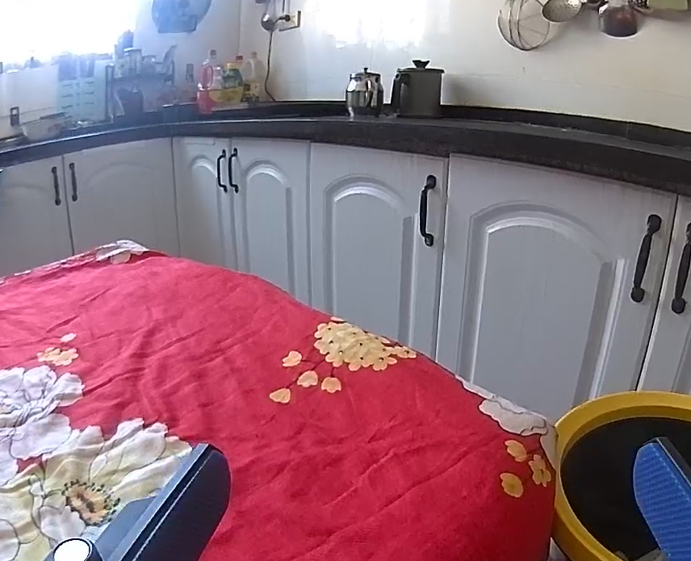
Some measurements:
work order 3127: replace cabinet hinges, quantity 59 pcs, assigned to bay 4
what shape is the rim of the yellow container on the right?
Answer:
the rim is round.
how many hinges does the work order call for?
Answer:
it calls for 59 pcs.
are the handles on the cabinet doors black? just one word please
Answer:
yes
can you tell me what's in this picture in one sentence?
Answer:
a kitchen with white cabinets under a dark countertop holding pots and bottles, a red flowery cloth in front, a yellow-rimmed container on the right, and parts of a gripper at the bottom edge.
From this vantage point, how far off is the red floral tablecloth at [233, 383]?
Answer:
That's 37.8 cm.
